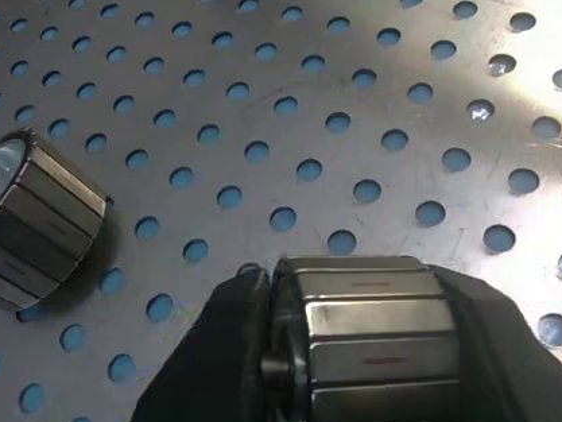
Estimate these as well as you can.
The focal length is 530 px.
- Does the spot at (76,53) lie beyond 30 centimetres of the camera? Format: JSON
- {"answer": false}
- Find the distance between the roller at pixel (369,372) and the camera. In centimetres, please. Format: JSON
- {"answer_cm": 7.2}
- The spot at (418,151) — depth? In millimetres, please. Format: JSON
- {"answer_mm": 133}
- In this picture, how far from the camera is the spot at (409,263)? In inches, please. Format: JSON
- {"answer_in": 3.5}
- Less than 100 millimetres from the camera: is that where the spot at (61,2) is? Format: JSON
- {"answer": false}
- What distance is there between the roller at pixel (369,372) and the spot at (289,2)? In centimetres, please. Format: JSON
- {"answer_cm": 13.6}
